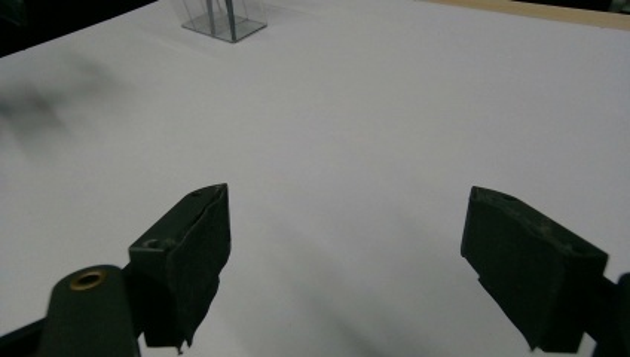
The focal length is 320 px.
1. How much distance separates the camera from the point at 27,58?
44.5 centimetres
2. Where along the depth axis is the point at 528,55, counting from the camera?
27.8 centimetres
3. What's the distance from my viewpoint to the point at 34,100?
35.7 centimetres
